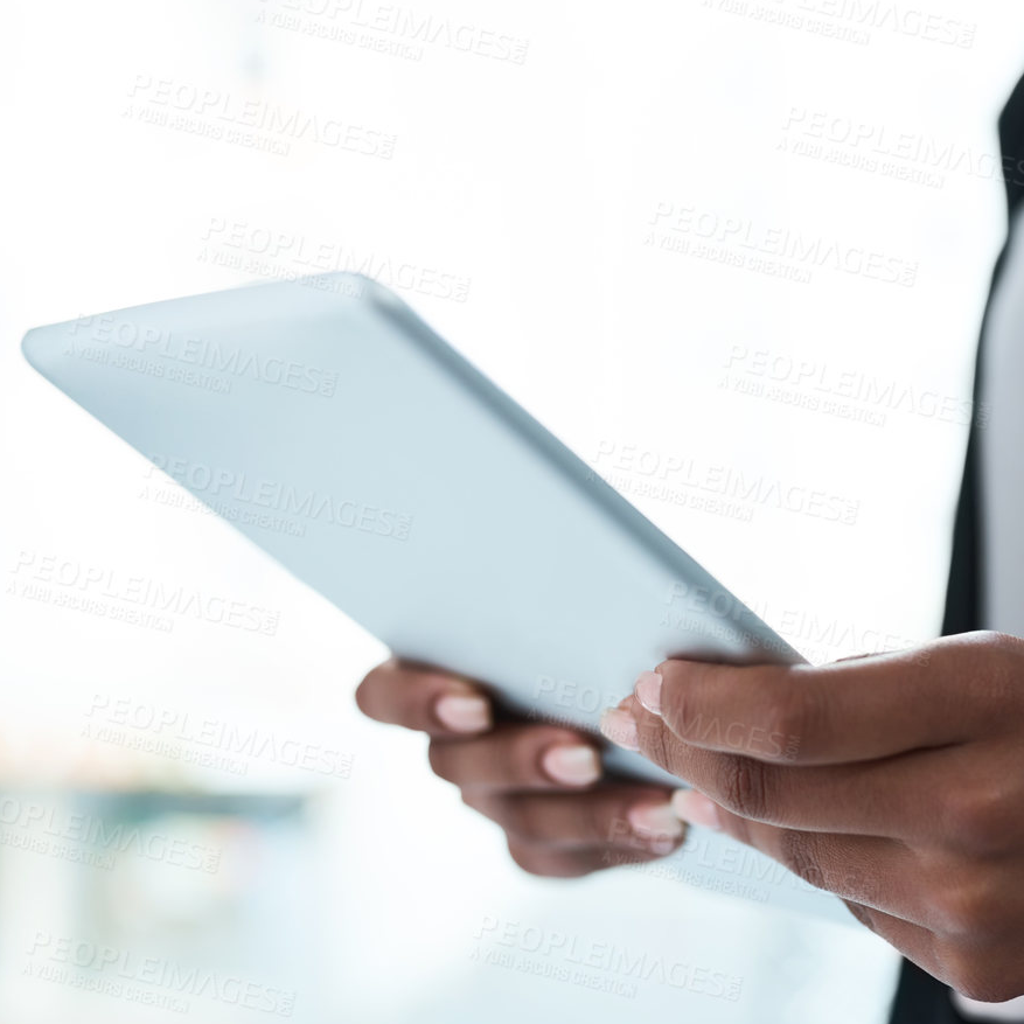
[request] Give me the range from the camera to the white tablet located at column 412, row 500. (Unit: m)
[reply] The depth is 0.346 meters.
